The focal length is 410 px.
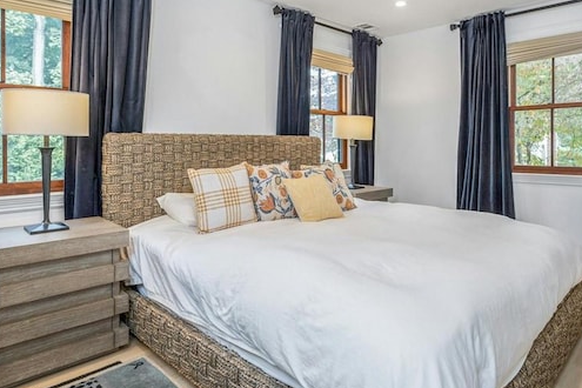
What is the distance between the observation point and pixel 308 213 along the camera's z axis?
107 inches

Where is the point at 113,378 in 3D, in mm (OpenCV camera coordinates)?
(-890, 922, 2092)

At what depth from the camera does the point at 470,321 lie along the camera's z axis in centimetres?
129

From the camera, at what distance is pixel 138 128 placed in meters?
2.94

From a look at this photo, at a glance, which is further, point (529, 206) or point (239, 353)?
point (529, 206)

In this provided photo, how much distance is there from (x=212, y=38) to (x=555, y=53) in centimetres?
322

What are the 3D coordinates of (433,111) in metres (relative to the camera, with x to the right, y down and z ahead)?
(1.65, -0.96, 4.72)

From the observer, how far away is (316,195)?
281cm

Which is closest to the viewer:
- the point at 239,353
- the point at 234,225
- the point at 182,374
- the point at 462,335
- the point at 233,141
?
the point at 462,335

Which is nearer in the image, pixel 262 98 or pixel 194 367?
pixel 194 367

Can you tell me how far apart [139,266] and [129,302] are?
0.24 meters

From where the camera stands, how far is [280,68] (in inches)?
156

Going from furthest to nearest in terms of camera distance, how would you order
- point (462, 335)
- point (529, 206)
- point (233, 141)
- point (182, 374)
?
point (529, 206) > point (233, 141) > point (182, 374) > point (462, 335)

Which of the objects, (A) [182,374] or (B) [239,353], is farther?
(A) [182,374]

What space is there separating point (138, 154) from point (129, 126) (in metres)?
0.24

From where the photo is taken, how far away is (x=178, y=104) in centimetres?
330

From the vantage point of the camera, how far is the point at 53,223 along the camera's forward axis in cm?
239

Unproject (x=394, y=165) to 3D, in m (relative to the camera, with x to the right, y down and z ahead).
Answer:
(1.30, -0.36, 5.13)

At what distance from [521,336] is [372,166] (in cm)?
364

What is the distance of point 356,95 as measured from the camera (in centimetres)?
481

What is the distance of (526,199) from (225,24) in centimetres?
341

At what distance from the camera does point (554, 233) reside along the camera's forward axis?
7.58ft

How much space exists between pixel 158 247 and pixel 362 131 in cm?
273
